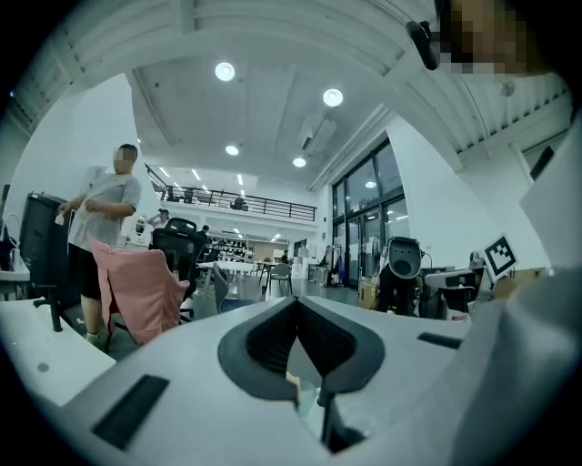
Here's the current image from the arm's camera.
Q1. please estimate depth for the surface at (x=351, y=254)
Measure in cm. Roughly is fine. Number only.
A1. 447

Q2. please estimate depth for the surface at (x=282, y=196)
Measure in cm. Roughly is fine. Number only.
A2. 664

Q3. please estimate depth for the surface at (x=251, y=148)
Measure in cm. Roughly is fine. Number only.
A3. 563

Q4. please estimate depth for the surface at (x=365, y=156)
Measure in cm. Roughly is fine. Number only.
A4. 410

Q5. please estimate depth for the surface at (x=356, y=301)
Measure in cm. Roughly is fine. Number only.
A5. 273

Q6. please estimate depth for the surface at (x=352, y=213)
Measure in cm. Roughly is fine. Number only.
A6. 458

